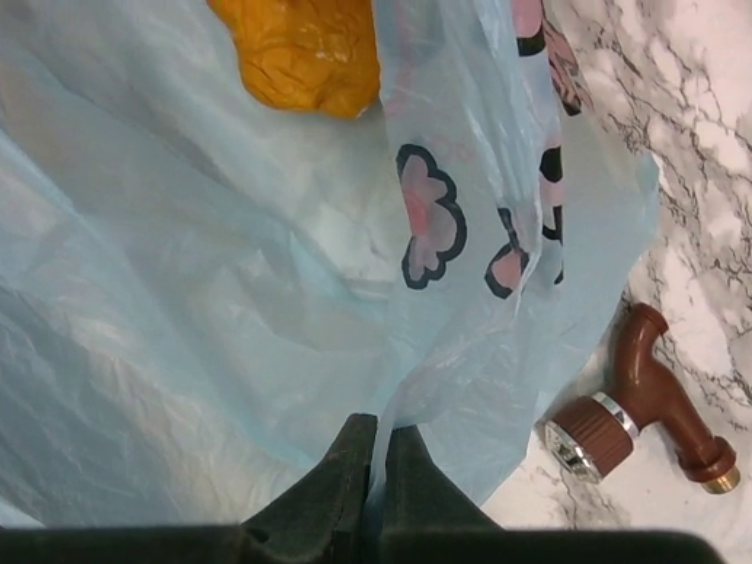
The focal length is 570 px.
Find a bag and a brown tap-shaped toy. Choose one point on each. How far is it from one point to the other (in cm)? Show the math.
Bag: pixel (192, 275), depth ~ 27.8 cm
Brown tap-shaped toy: pixel (589, 435), depth ~ 27.2 cm
Offset in the image plane ~ 20.7 cm
Depth offset = 27.8 - 27.2 = 0.6 cm
Total distance = sqrt(offset in the image plane**2 + depth offset**2) = sqrt(20.7**2 + 0.6**2) = 20.7 cm
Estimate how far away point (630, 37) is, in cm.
26.1
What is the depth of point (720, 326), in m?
0.296
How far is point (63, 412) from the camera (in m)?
0.281
